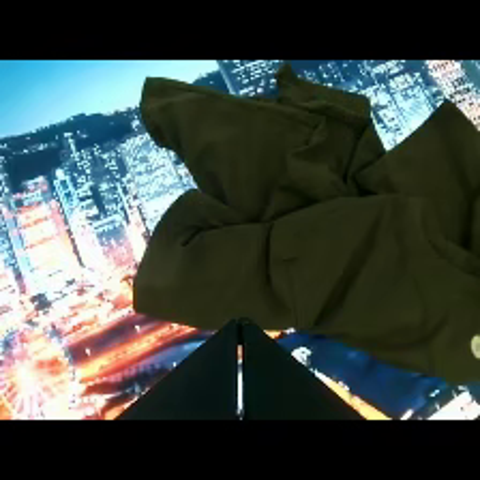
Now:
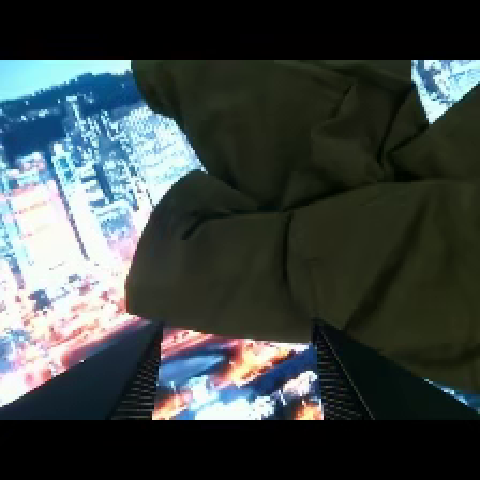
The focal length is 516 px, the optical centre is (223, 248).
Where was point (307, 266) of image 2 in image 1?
[285, 265]
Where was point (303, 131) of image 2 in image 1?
[281, 159]
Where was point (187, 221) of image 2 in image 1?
[185, 233]
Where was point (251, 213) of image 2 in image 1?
[239, 225]
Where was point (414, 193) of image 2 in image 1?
[372, 205]
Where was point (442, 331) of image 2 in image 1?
[400, 317]
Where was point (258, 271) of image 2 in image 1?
[244, 271]
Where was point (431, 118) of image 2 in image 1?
[388, 147]
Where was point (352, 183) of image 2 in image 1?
[322, 198]
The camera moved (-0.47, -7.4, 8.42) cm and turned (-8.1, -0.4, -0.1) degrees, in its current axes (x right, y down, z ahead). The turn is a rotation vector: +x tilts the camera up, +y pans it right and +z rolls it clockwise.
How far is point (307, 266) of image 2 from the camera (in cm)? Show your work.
Match in image 1: (285, 265)
Lens distortion: small
With the camera's turn undone = (285, 265) rotated by (8.1, 0.4, 0.1) degrees = (289, 192)
Disparity in y = 192 − 266 = -74 px
Pixels from centre = 192 − 248 = -56 px
Depth = (focal length × move down − pixels from centre × move ahead) / disparity = (516 × (-7.4) − (-56) × 8.42) / (-74) = (-3818.4 − (-471.52)) / (-74) = -3346.88 / (-74) = 45.2 cm
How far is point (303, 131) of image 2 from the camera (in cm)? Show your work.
Match in image 1: (281, 159)
Lens distortion: small
With the camera's turn undone = (281, 159) rotated by (8.1, 0.4, 0.1) degrees = (287, 81)
Disparity in y = 81 − 131 = -50 px
Pixels from centre = 81 − 248 = -167 px
Depth = (focal length × move down − pixels from centre × move ahead) / disparity = (516 × (-7.4) − (-167) × 8.42) / (-50) = (-3818.4 − (-1406.14)) / (-50) = -2412.26 / (-50) = 48.2 cm
